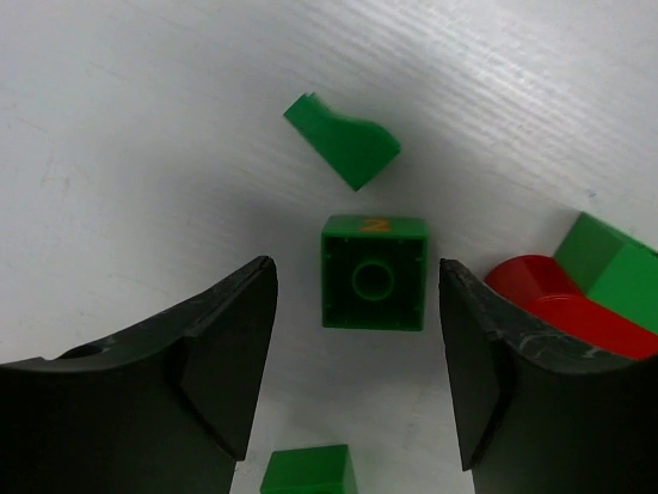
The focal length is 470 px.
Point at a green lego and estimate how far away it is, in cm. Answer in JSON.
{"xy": [622, 274], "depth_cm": 13.0}
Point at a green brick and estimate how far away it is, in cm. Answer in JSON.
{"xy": [319, 471], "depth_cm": 17.5}
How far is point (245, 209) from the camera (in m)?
0.16
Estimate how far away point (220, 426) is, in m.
0.10
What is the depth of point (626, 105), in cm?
14.8
